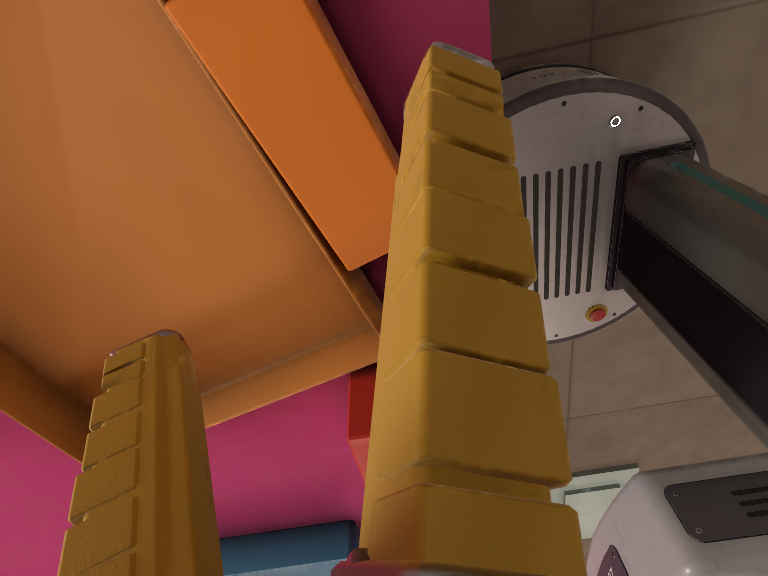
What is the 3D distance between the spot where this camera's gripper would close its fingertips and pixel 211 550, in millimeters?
76

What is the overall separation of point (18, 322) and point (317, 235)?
0.766ft

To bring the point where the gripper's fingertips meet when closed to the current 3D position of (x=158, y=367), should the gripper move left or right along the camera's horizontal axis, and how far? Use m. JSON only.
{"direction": "left", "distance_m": 0.056}

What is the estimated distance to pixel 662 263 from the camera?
0.703 meters

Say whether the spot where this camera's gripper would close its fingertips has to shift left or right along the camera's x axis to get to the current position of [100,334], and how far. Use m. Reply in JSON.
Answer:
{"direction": "left", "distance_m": 0.193}

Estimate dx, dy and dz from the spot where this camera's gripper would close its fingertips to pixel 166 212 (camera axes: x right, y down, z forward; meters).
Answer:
(-0.122, -0.051, 0.116)

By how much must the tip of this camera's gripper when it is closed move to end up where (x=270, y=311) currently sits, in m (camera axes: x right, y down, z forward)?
(-0.071, 0.010, 0.160)

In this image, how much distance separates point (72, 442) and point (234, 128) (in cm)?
27.2

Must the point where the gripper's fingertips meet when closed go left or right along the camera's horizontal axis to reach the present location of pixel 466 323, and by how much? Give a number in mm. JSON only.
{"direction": "right", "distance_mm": 18}

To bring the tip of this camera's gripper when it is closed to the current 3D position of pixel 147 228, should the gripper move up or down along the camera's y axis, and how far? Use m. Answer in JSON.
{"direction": "up", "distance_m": 0.043}

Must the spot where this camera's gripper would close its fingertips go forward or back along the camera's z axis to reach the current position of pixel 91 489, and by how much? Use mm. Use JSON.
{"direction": "back", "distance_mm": 49}

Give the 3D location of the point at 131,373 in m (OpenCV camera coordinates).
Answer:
(-0.072, 0.024, 0.122)

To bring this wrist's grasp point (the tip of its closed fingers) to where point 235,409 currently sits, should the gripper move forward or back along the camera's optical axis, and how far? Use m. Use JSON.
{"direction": "forward", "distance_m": 0.168}

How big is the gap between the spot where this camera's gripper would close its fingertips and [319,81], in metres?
0.104

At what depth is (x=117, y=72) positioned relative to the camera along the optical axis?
21.5 centimetres

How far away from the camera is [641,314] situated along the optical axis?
4.196ft

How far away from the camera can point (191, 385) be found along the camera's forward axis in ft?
0.409

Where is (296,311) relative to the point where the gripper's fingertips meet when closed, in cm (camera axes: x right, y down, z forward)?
(-5.3, 1.0, 16.1)

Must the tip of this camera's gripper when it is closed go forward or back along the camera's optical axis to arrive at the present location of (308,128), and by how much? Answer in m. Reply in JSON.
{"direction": "forward", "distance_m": 0.052}

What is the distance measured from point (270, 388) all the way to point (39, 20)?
23.8 cm
